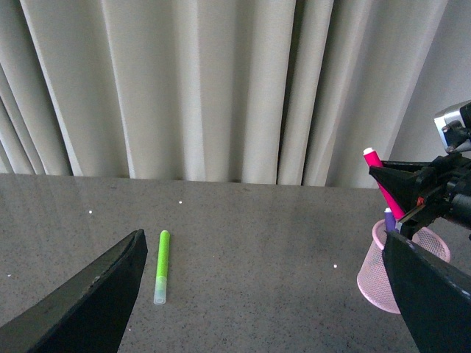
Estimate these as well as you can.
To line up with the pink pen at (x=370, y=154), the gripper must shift right.
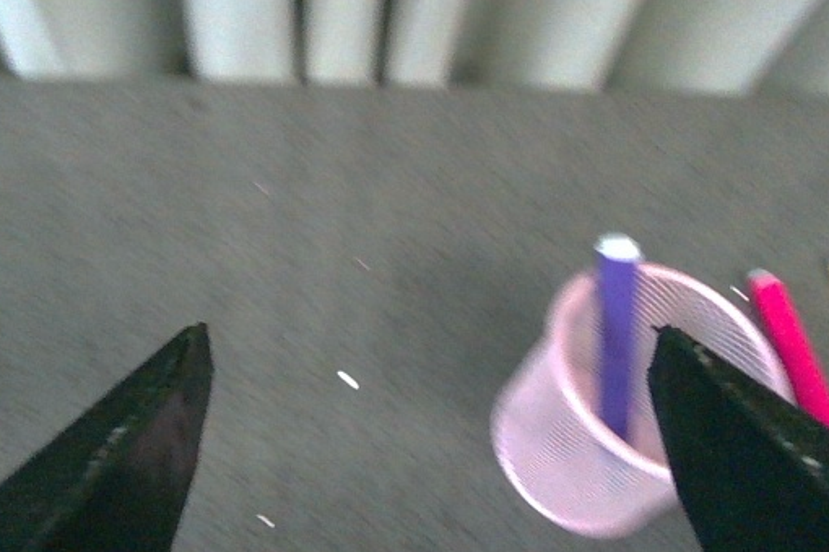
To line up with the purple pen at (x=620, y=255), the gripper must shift right.
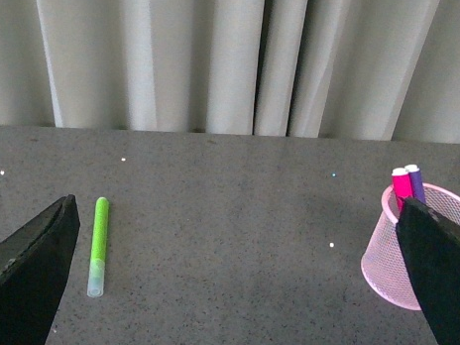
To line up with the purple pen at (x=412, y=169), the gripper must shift right.
